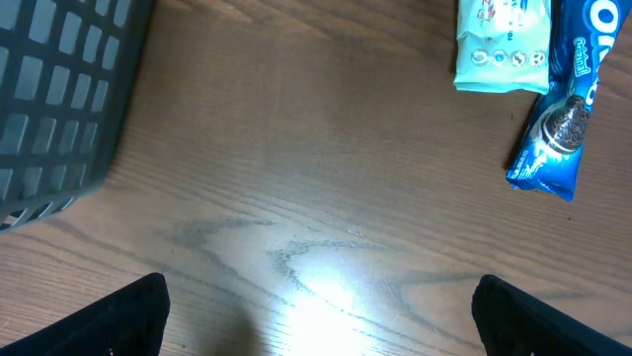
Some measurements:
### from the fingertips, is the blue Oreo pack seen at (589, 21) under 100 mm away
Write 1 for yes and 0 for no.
0

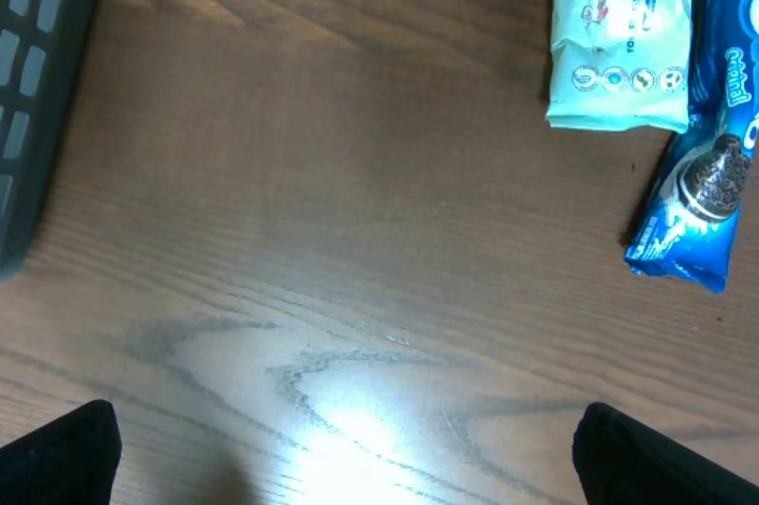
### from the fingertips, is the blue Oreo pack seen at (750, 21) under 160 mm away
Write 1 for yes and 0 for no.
0

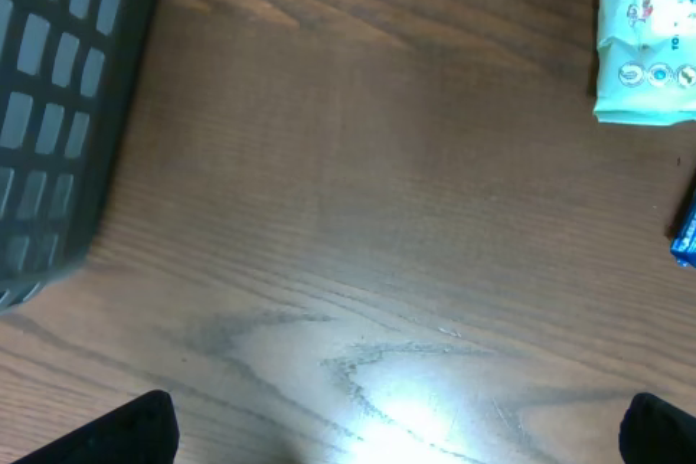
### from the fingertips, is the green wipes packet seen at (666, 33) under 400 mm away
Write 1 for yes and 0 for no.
1

